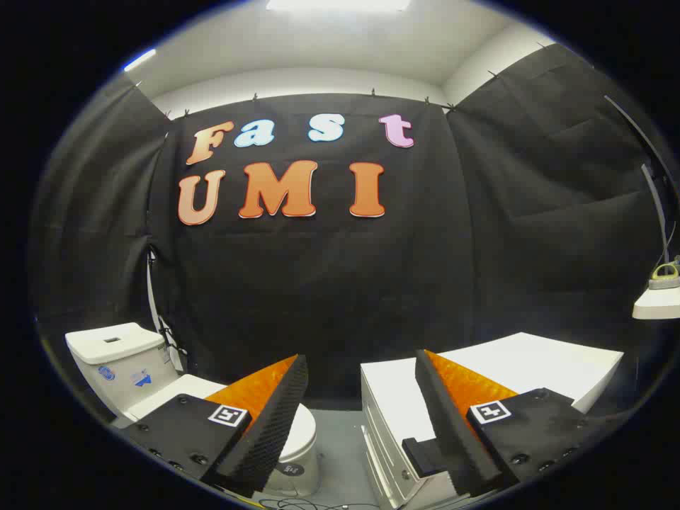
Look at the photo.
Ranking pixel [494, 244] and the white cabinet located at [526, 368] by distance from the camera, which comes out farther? pixel [494, 244]
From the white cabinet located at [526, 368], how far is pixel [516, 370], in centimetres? around 2.9cm
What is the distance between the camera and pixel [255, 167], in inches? around 42.2in
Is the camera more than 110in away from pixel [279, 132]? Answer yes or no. no
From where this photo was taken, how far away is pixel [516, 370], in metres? around 0.306m
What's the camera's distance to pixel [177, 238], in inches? around 43.5in
